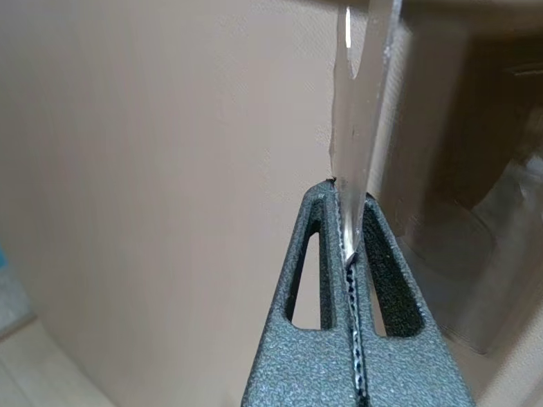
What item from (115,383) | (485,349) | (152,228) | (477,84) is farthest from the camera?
(115,383)

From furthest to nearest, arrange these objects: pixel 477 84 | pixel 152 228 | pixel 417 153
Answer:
1. pixel 152 228
2. pixel 417 153
3. pixel 477 84

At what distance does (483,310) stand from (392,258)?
0.12 metres

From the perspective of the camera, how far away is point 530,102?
0.467 feet

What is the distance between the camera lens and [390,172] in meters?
0.19

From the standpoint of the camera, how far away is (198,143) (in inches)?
11.13

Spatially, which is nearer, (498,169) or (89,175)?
(498,169)

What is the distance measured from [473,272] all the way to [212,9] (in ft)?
0.56

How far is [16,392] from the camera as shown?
1044 millimetres

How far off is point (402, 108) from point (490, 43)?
0.04 m

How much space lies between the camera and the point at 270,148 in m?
0.24

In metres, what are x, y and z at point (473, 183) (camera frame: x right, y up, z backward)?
(0.076, 0.008, -0.165)

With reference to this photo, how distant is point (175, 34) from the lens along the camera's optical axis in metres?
0.25

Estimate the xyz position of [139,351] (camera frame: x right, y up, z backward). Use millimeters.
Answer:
(-182, -204, -620)

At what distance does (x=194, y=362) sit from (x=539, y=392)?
1.209 feet

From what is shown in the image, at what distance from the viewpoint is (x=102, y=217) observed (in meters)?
0.47

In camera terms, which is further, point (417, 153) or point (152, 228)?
point (152, 228)

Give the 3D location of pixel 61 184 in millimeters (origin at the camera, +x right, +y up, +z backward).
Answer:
(-229, 21, -502)

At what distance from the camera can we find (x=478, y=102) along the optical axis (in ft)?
0.49

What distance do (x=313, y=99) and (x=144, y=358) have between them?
1.753ft

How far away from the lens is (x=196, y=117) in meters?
0.27

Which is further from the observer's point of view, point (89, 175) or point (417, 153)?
point (89, 175)
